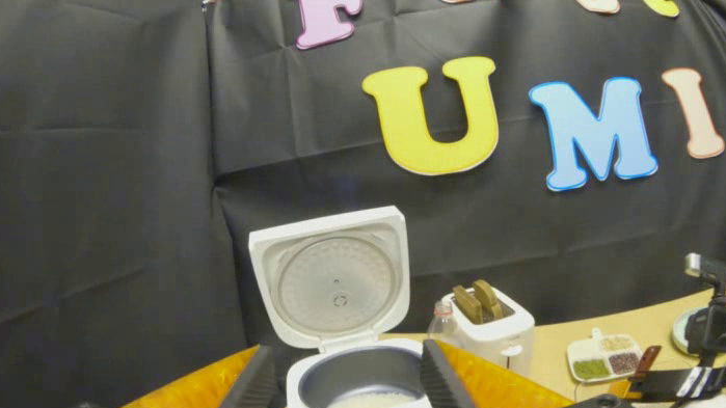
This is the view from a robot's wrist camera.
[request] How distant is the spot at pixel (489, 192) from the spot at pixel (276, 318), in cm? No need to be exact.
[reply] About 58 cm, straight-line.
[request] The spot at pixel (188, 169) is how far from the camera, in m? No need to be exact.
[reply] 0.85 m from the camera.
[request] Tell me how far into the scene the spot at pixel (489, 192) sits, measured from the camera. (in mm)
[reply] Looks like 779 mm.
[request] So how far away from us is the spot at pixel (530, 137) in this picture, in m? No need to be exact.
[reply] It's about 0.73 m away.
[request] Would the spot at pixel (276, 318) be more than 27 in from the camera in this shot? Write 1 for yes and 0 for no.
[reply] 0
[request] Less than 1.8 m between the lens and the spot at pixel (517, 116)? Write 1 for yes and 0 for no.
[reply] 1
